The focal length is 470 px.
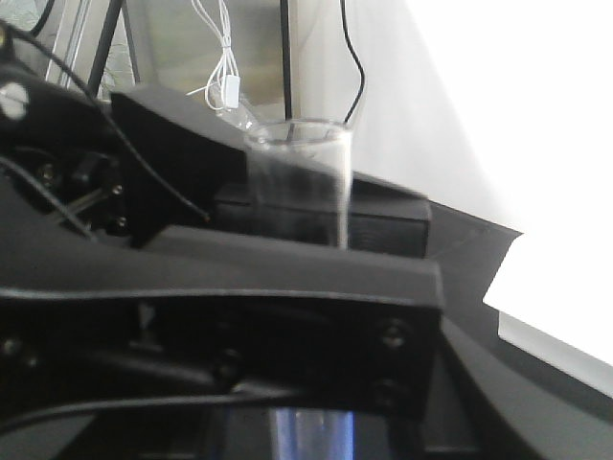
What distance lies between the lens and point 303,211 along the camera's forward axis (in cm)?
10.2

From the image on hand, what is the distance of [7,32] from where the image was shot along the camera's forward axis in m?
0.15

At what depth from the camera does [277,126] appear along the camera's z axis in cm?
11.5

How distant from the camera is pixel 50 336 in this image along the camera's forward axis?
0.07 metres

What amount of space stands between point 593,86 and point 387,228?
2.177ft

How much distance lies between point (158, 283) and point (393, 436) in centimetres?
5.8

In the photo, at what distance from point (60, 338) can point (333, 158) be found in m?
0.06

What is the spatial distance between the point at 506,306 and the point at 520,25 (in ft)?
1.39

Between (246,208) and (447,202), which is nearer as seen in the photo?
(246,208)

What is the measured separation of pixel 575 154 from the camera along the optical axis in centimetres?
68.1

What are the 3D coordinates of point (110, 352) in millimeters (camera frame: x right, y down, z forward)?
(-29, 20, 71)

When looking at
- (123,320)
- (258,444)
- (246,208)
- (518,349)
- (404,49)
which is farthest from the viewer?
(404,49)

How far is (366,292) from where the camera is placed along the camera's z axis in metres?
0.07

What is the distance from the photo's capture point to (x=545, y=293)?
55.9 cm

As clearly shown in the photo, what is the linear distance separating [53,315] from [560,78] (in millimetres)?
747

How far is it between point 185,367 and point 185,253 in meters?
0.02

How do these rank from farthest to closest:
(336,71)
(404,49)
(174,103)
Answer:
(336,71) > (404,49) > (174,103)

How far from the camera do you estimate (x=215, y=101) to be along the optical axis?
2.836 ft

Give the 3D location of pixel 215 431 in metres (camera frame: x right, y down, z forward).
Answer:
(-0.017, 0.041, 0.090)

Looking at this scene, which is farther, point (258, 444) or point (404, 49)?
point (404, 49)

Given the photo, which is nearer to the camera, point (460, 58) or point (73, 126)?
point (73, 126)

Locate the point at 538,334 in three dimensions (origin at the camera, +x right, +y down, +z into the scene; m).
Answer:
(0.235, 0.121, 0.484)

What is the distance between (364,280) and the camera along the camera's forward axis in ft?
0.24
